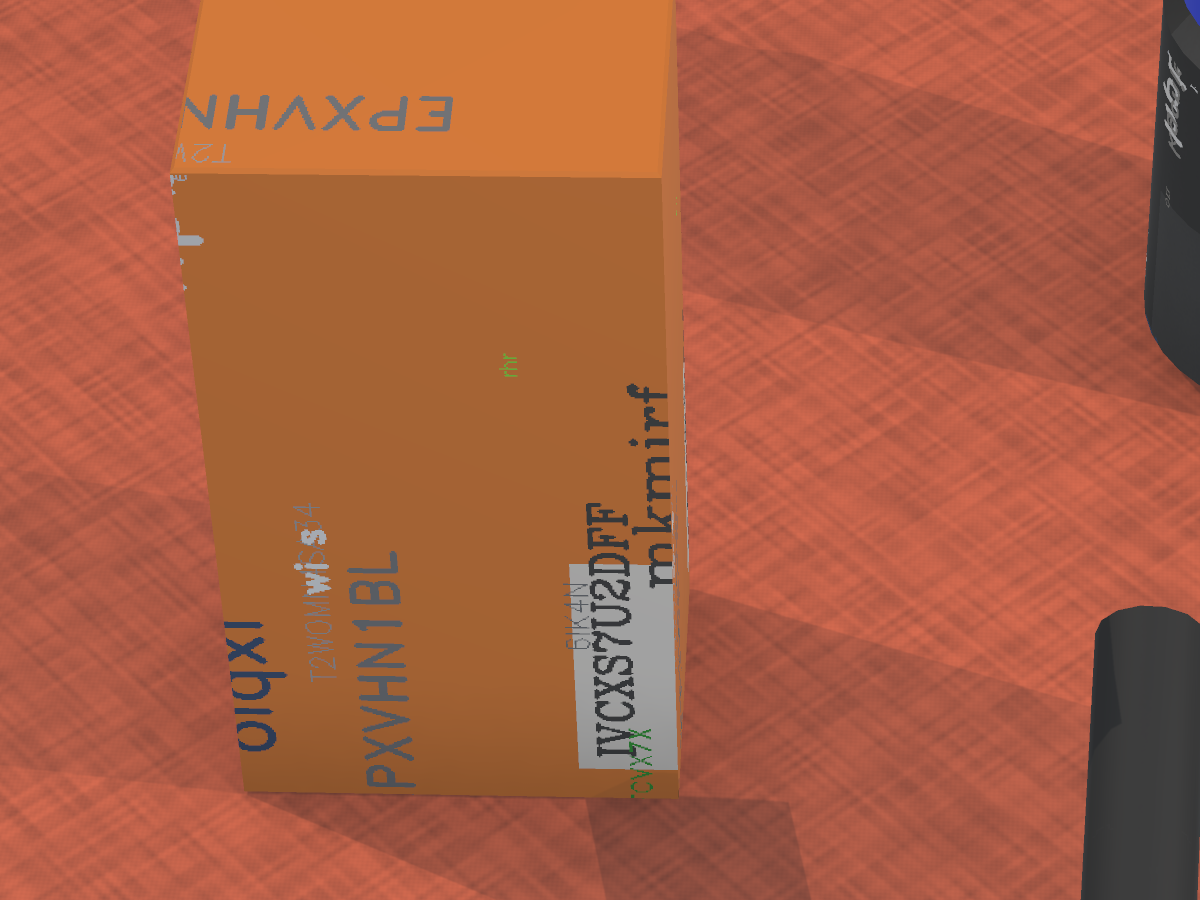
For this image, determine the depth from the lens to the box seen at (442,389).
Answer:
The box seen at (442,389) sits about 92.2 centimetres away.
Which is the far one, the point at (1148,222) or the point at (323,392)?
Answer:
That's the point at (1148,222).
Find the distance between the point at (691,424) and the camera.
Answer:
Looks like 108.3 centimetres.
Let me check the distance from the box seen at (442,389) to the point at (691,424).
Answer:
Close to 17.0 centimetres.
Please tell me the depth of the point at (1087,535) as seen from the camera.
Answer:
105.4 centimetres.
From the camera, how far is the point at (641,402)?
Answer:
Close to 92.1 centimetres.
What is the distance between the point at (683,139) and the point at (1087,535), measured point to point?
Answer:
My estimate is 16.5 centimetres.
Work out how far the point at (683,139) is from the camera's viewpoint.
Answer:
About 115.6 centimetres from the camera.
